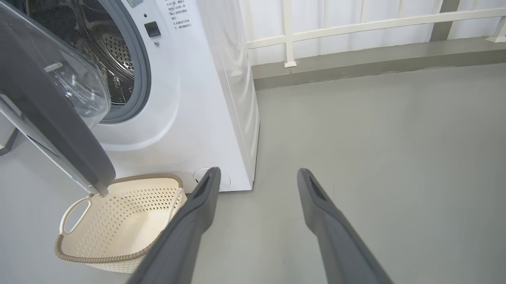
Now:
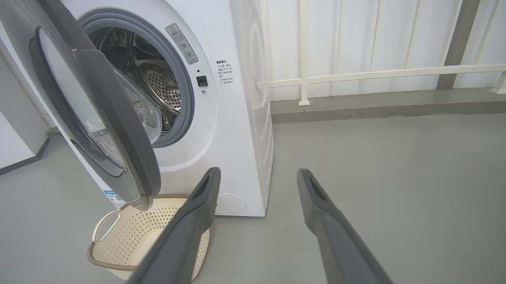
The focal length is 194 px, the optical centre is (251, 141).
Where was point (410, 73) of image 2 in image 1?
[403, 23]
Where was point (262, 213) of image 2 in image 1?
[249, 187]
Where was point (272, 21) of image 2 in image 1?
out of view
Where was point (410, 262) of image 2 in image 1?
[409, 224]
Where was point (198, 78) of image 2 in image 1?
[147, 25]
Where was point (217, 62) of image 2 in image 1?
[166, 0]
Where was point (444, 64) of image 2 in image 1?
[440, 10]
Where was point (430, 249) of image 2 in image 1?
[430, 208]
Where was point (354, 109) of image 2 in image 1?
[344, 67]
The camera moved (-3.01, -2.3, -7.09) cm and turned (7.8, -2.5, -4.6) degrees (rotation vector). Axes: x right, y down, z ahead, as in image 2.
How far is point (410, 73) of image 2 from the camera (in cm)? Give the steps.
In image 1: (403, 23)
Lens distortion: too large to triangulate
Depth by eye ≈ 99.4 cm
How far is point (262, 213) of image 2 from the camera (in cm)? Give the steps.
In image 1: (249, 187)
Lens distortion: small
Without the rotation = (249, 187) rotated by (-7.8, 2.5, 4.6) degrees = (253, 216)
Parallax in x = 253 - 262 = -9 px, too small to triangulate
Depth by eye ≈ 57.5 cm
